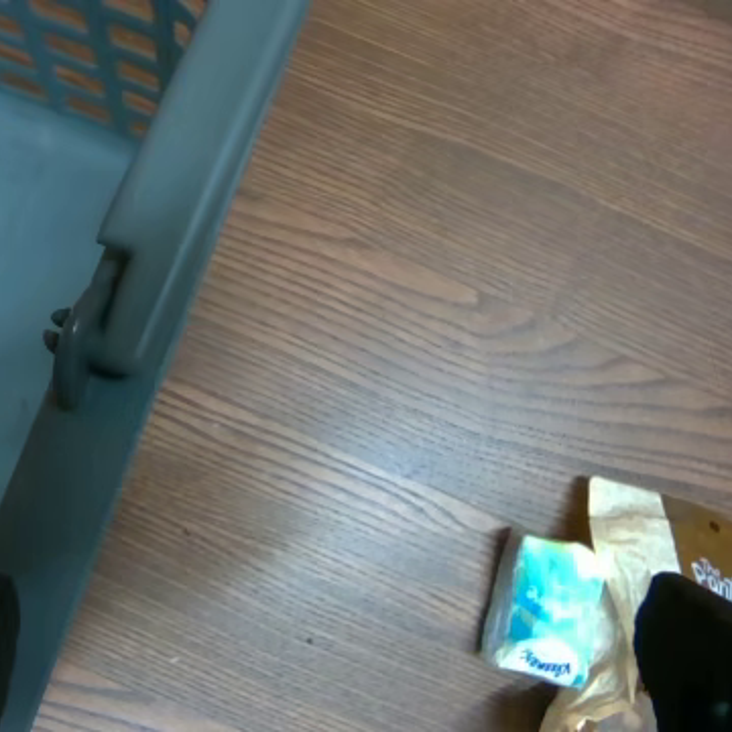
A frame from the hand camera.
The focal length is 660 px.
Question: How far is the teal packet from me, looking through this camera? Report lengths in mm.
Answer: 352 millimetres

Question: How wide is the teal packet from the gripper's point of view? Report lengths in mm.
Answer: 56 millimetres

